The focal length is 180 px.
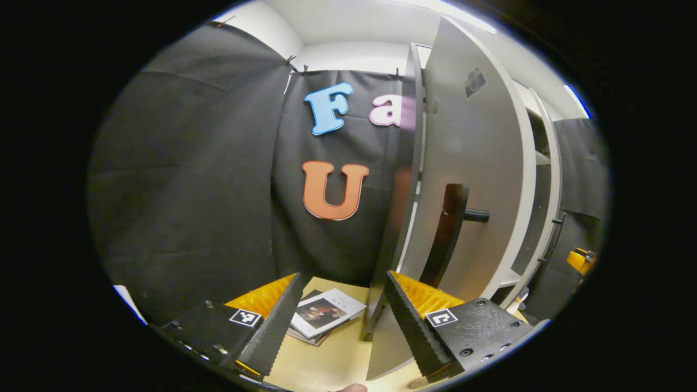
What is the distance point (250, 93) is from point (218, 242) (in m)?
0.71

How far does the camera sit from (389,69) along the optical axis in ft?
2.34

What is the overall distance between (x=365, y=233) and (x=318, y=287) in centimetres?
38.6

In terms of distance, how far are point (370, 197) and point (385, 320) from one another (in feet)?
1.89

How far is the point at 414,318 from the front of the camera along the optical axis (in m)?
0.07

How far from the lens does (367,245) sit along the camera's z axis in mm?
815

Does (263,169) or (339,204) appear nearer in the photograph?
(263,169)

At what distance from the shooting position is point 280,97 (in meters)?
0.69

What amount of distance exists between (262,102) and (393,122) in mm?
627

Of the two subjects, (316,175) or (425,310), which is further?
(316,175)

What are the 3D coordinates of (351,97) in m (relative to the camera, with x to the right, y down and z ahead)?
(0.015, -0.601, 0.764)

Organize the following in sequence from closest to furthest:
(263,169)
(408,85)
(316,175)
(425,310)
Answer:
(425,310) < (408,85) < (263,169) < (316,175)

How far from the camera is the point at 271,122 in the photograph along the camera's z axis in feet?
2.25

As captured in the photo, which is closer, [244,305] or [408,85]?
[244,305]

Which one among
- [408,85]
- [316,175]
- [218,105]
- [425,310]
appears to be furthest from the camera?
[316,175]

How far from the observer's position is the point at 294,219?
2.752 feet

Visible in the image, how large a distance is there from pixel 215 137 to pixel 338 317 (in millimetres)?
826

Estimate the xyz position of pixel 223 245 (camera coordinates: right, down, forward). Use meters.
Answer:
(-0.512, 0.218, 0.555)

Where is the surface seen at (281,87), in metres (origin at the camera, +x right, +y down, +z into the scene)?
(-0.345, -0.648, 0.668)

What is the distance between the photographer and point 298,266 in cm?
87.6

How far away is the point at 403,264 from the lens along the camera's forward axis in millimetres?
344

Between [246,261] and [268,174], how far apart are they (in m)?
0.47

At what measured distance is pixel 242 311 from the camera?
64 millimetres
